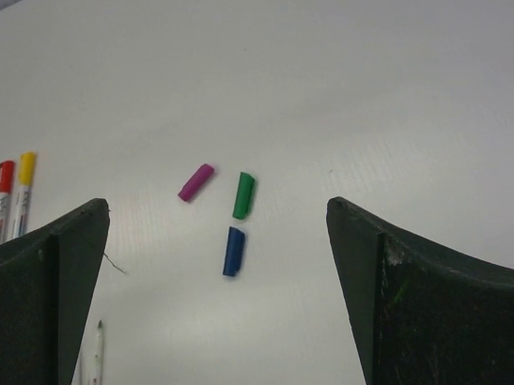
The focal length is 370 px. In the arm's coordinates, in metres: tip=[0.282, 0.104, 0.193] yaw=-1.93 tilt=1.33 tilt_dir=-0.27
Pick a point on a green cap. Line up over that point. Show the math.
Green cap: at (243, 195)
Where the gripper would land: (293, 269)
Error right in the image ~ -0.037 m
Error up in the image ~ 0.064 m
Image right, in the arm's axes = (cos(yaw), sin(yaw)) = (cos(-1.93), sin(-1.93)) = (-0.352, -0.936)
Image up, in the arm's axes = (-sin(yaw), cos(yaw)) = (0.936, -0.352)
Move = error right * image right + error up * image up = -0.037 * (-0.352, -0.936) + 0.064 * (0.936, -0.352) = (0.073, 0.012) m
New position = tip + move = (0.282, 0.104) + (0.073, 0.012) = (0.355, 0.116) m
Distance to move = sqrt(0.073**2 + 0.012**2) = 0.074 m
Already lined up (within 0.02 m)? 0.074 >= 0.02, so no
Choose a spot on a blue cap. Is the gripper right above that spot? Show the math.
Blue cap: at (234, 252)
Where the gripper would land: (293, 269)
Error right in the image ~ -0.047 m
Error up in the image ~ 0.015 m
Image right, in the arm's axes = (cos(yaw), sin(yaw)) = (cos(-1.93), sin(-1.93)) = (-0.352, -0.936)
Image up, in the arm's axes = (-sin(yaw), cos(yaw)) = (0.936, -0.352)
Move = error right * image right + error up * image up = -0.047 * (-0.352, -0.936) + 0.015 * (0.936, -0.352) = (0.031, 0.039) m
New position = tip + move = (0.282, 0.104) + (0.031, 0.039) = (0.313, 0.143) m
Distance to move = sqrt(0.031**2 + 0.039**2) = 0.050 m
Lined up (within 0.02 m)? 0.050 >= 0.02, so no
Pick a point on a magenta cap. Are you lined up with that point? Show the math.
Magenta cap: at (195, 181)
Where the gripper would land: (293, 269)
Error right in the image ~ -0.083 m
Error up in the image ~ 0.083 m
Image right, in the arm's axes = (cos(yaw), sin(yaw)) = (cos(-1.93), sin(-1.93)) = (-0.352, -0.936)
Image up, in the arm's axes = (-sin(yaw), cos(yaw)) = (0.936, -0.352)
Move = error right * image right + error up * image up = -0.083 * (-0.352, -0.936) + 0.083 * (0.936, -0.352) = (0.107, 0.048) m
New position = tip + move = (0.282, 0.104) + (0.107, 0.048) = (0.389, 0.152) m
Distance to move = sqrt(0.107**2 + 0.048**2) = 0.117 m
Lined up (within 0.02 m)? 0.117 >= 0.02, so no
